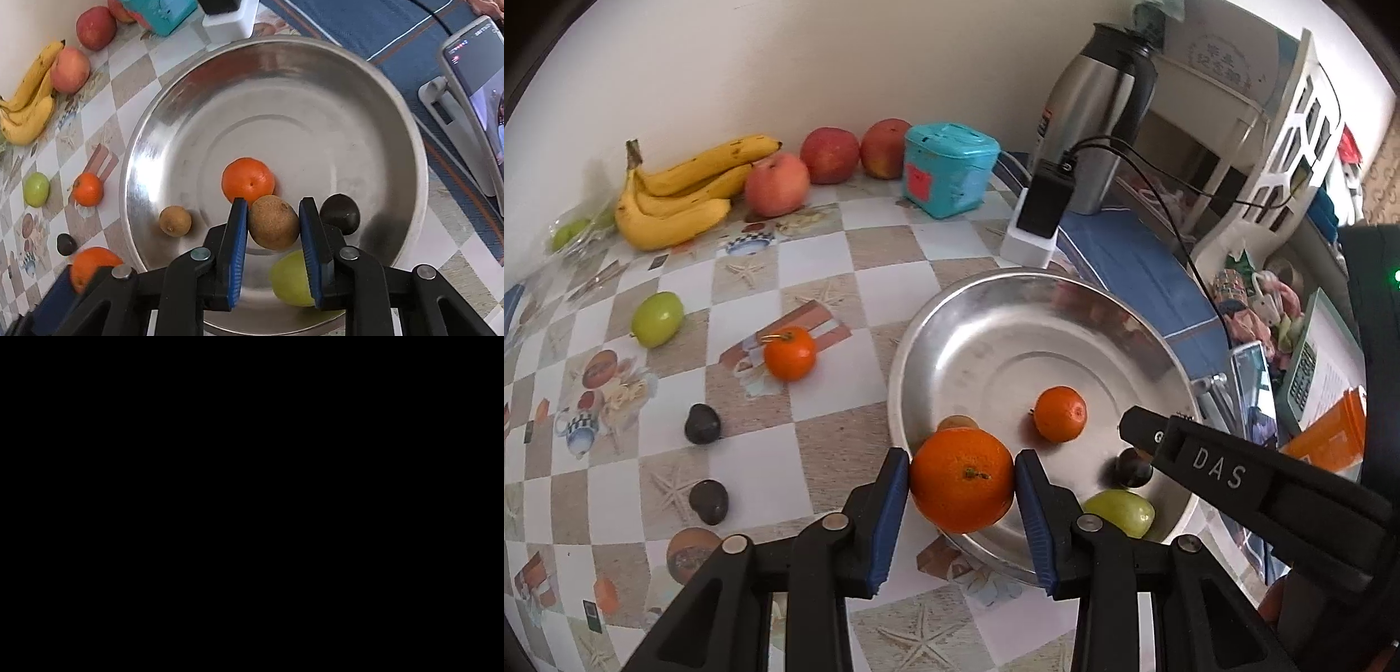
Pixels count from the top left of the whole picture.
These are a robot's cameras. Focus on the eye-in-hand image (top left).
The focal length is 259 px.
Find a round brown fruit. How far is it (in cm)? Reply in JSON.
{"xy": [274, 222], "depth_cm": 10.9}
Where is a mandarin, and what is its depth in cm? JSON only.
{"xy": [248, 180], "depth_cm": 17.0}
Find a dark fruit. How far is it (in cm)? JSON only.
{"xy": [340, 213], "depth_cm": 15.5}
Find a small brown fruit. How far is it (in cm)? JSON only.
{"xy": [174, 219], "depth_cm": 18.1}
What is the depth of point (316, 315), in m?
0.132
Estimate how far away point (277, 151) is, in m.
0.207
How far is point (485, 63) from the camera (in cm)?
12.5
